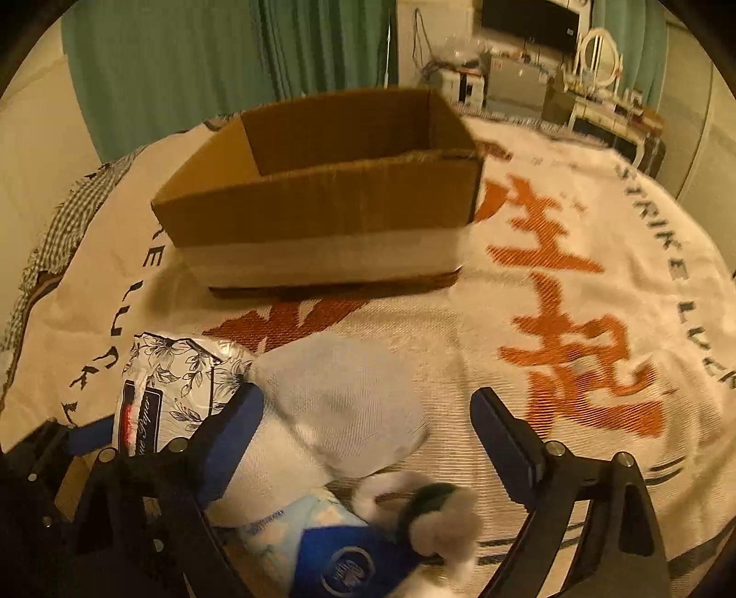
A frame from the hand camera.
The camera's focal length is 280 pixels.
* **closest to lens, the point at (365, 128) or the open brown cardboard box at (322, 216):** open brown cardboard box at (322, 216)
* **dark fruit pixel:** No dark fruit in view
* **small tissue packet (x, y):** (341, 552)
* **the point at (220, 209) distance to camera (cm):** 14.5
